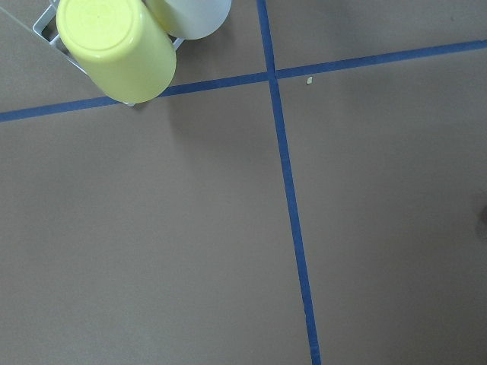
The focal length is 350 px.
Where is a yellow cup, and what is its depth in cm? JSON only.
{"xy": [114, 37], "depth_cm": 22.7}
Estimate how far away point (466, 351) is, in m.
0.386
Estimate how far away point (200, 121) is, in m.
0.386
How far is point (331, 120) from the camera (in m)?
0.386
